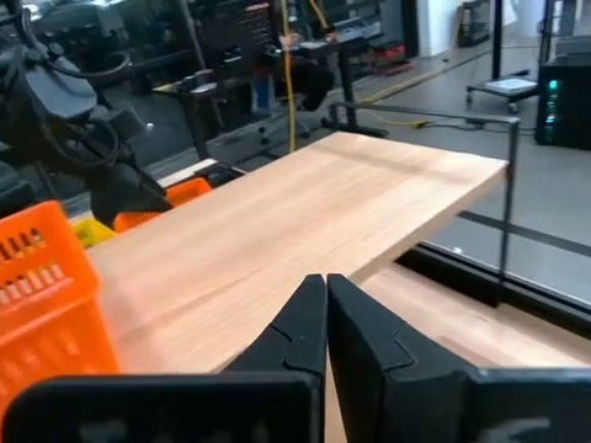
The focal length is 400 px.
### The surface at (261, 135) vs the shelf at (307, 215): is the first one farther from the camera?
yes

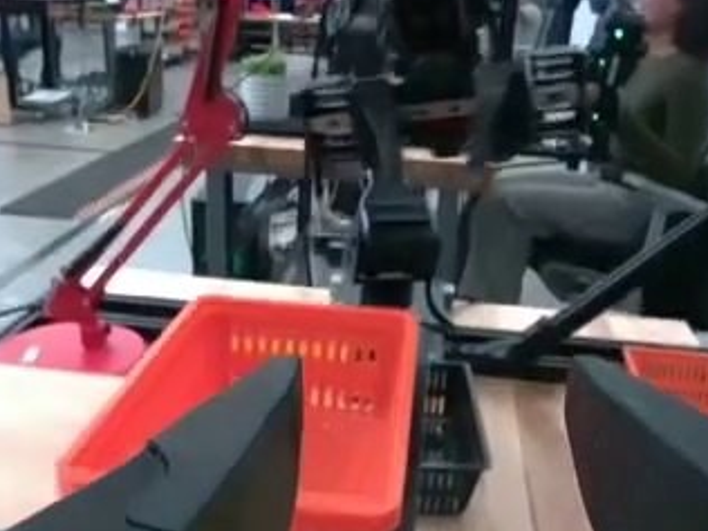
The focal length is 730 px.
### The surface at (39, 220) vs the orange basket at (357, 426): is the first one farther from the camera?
yes

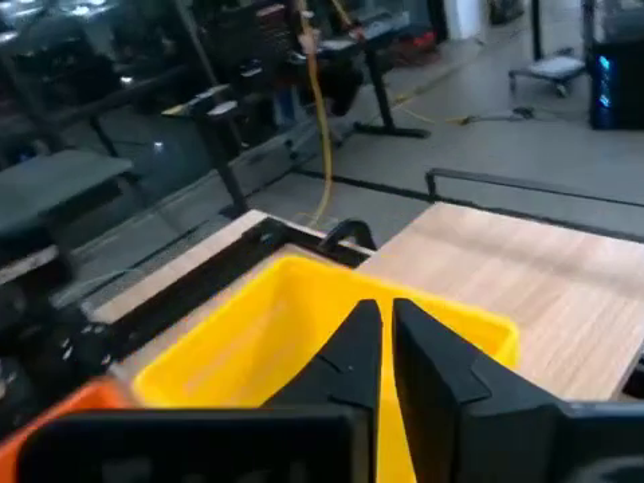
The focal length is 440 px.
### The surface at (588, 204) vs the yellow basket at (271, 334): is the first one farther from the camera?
yes

